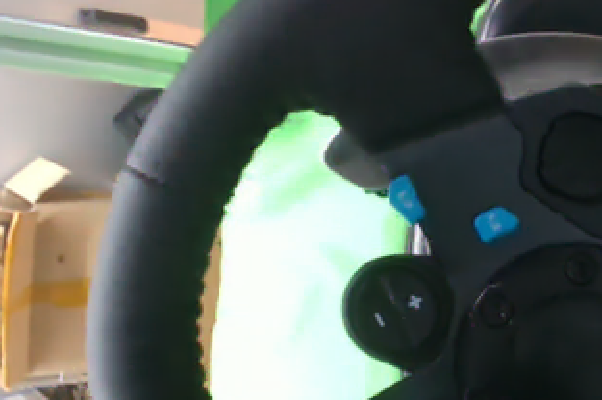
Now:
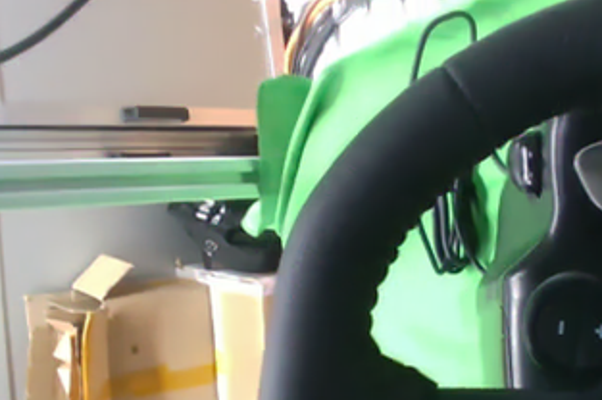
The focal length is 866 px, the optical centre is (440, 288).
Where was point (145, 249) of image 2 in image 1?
[85, 158]
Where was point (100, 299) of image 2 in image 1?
[32, 201]
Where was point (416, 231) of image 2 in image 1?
hidden
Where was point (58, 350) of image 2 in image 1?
out of view
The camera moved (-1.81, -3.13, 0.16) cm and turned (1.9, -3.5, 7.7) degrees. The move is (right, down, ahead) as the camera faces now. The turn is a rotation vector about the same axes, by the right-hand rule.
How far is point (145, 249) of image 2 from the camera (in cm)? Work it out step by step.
Same point in image 1: (85, 158)
Lens distortion: small
Without the rotation = (85, 158) rotated by (-1.9, 3.5, -7.7) degrees = (135, 234)
Shift in y = 234 - 249 = -15 px
Pixels from centre = 234 - 288 = -54 px
Depth = (focal length * move down - pixels from centre * move ahead) / shift = (866 * (-3.13) - (-54) * 0.16) / (-15) = (-2710.58 - (-8.64)) / (-15) = -2701.94 / (-15) = 180.1 cm
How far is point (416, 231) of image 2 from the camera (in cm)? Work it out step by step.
Same point in image 1: hidden, so can't triangulate
Depth ~ 59.2 cm
